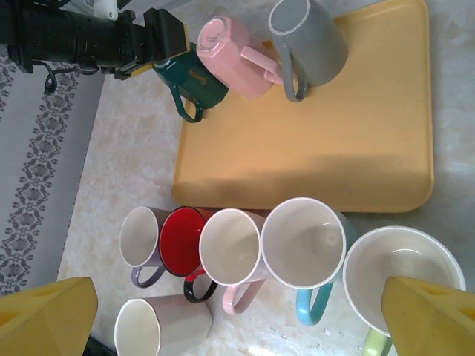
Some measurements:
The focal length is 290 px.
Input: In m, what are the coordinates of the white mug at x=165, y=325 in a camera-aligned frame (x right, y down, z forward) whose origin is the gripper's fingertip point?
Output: (-0.084, 0.133, 0.243)
